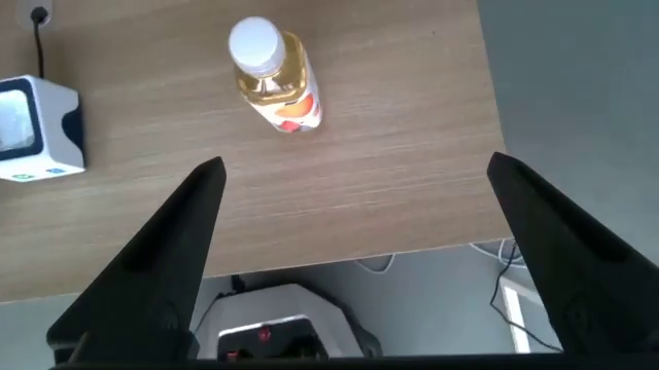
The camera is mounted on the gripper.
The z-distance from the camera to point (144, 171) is 42.3 centimeters.
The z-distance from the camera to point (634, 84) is 106.6 centimeters.
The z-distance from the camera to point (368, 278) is 114.6 centimeters.
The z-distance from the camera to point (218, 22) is 43.6 centimeters.
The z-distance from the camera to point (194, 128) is 42.3 centimeters.
